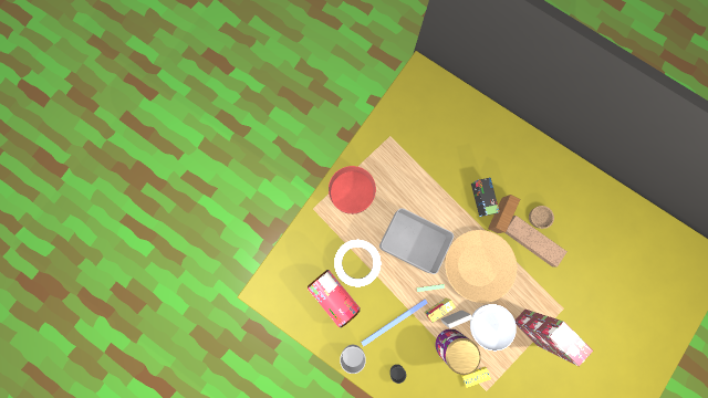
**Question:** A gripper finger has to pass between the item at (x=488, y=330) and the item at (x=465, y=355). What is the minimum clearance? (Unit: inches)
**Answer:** 0.5

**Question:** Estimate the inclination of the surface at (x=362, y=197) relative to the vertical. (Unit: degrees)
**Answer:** 90

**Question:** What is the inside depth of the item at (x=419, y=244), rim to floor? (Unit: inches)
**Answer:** 2.8

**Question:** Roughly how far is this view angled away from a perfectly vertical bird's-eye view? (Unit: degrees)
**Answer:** 8

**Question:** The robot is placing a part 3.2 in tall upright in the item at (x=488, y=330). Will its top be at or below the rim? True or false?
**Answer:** false

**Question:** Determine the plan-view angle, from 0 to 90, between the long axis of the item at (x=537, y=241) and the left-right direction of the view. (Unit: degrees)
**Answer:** 37

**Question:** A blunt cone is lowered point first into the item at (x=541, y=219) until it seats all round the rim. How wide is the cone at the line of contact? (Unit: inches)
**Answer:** 1.9

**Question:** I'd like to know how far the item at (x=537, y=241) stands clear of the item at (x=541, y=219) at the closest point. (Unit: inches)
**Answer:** 0.4

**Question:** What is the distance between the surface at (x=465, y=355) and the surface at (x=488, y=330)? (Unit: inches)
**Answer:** 5.5

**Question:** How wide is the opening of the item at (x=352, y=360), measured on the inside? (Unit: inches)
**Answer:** 2.2

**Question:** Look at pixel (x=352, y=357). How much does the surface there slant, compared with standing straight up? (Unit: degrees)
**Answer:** 90

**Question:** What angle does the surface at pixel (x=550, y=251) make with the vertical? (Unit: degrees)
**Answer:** 89

